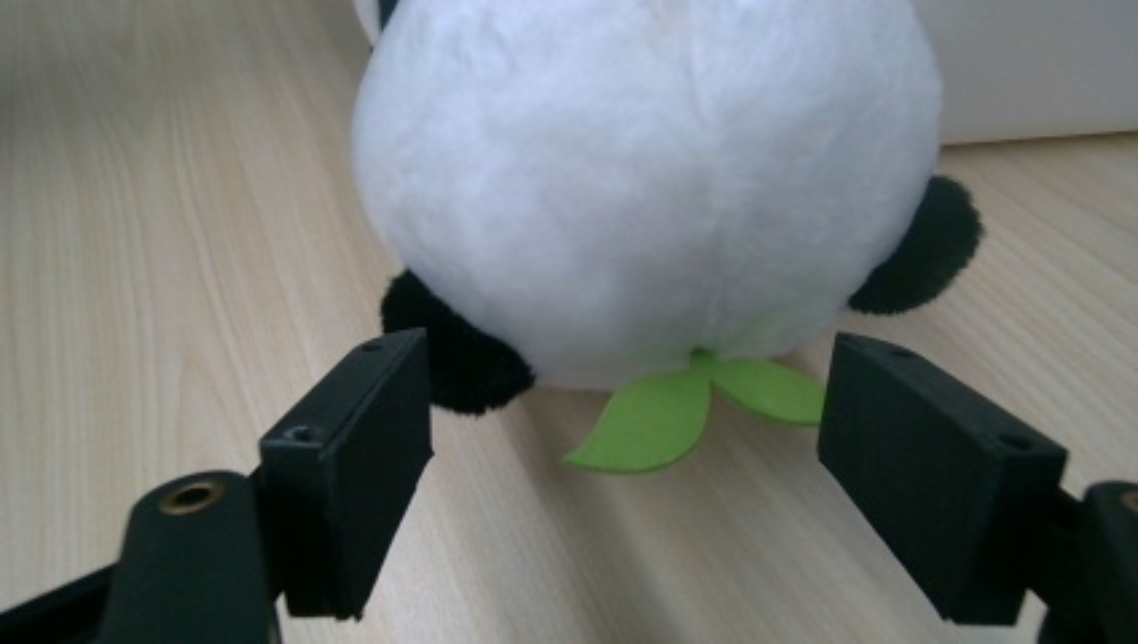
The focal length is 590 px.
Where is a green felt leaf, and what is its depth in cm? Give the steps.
Location: (653, 417)
Edge pixels: (631, 384), (644, 469)
Size in the image = sqrt((644 - 631)^2 + (469 - 384)^2) = 86 px
Real size: about 2.0 cm
Distance from the camera = focal length * real size / size in the image = 590 * 2.0 / 86 = 13.7 cm
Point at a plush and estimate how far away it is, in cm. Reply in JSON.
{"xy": [650, 186], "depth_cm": 10.6}
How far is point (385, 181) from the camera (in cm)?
12.6
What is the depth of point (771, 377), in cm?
13.4
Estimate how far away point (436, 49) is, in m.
0.113
